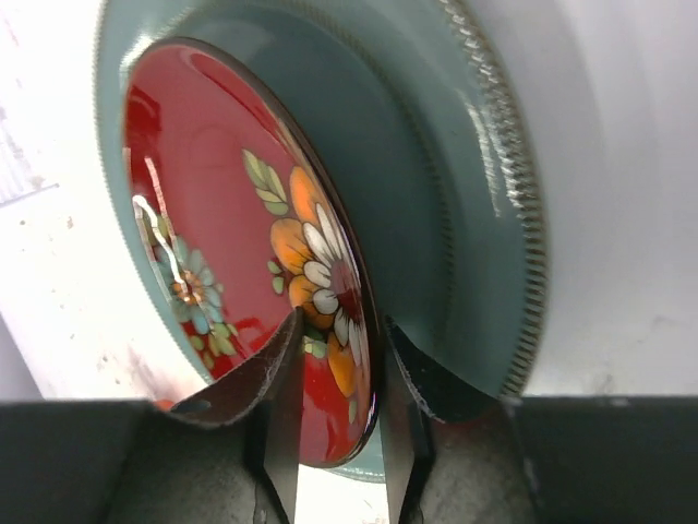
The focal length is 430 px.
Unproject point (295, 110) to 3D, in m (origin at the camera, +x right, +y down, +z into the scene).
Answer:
(-0.018, -0.052, 0.145)

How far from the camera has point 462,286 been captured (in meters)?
0.14

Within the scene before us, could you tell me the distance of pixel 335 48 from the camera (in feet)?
0.43

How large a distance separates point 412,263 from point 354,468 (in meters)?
0.13

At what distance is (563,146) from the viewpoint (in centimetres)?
10.6

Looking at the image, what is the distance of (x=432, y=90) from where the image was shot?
0.12m

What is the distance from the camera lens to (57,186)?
1.076ft

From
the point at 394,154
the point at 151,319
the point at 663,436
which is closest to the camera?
the point at 663,436

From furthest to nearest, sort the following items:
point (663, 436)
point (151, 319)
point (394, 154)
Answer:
point (151, 319) → point (394, 154) → point (663, 436)

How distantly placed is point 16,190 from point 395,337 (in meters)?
0.43

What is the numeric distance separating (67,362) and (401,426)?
0.57 metres

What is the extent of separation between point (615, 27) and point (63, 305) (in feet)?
1.64

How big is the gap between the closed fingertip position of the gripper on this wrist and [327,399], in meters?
0.03

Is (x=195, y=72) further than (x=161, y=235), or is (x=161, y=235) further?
(x=161, y=235)

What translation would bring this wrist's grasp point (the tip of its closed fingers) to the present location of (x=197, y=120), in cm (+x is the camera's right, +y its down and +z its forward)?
(-5.1, -7.1, 0.1)

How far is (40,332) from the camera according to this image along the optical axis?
1.803ft

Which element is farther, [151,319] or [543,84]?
[151,319]

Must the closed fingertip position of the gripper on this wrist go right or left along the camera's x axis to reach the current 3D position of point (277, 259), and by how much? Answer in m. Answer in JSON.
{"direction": "left", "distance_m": 0.023}

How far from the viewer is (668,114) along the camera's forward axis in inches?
3.62

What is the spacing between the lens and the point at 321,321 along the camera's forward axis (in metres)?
0.14

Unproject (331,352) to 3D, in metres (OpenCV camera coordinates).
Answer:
(-0.005, 0.030, 0.143)

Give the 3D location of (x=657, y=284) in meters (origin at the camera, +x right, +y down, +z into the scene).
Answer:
(0.077, 0.005, 0.105)

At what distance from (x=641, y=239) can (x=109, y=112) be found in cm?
21.4

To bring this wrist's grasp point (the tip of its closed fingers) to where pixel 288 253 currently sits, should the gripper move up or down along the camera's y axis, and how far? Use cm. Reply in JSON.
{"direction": "up", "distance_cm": 2.4}

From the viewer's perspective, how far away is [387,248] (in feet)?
0.47

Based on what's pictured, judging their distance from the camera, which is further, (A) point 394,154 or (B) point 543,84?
(A) point 394,154

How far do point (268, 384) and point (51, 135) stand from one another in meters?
0.31
